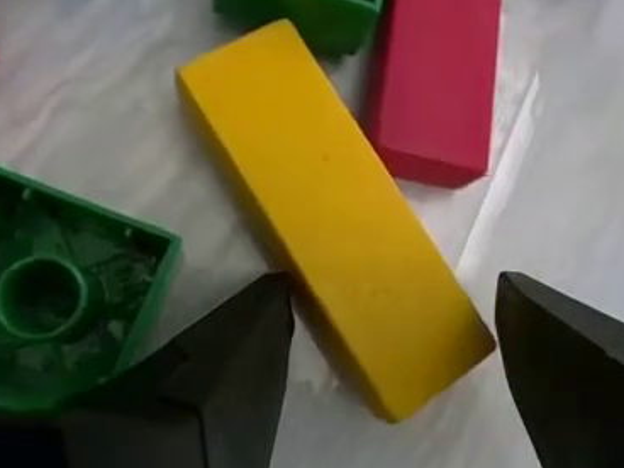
In the end effector frame, the vertical misalignment between the approach axis and the long red block seen at (443, 41) is 0.048 m up.
Aligning the TCP with the long yellow block seen at (324, 217) requires a shift to the left.
Along where the gripper points, the separation between its tips and the long red block seen at (443, 41) is 0.026 m.
The gripper's vertical error to the long yellow block seen at (324, 217), expressed in its own frame, is 0.019 m up.
Taken left-right from the claw, the long red block seen at (443, 41) is located 0.013 m to the right.
From where the picture was taken, the long yellow block seen at (324, 217) is about 0.101 m away.
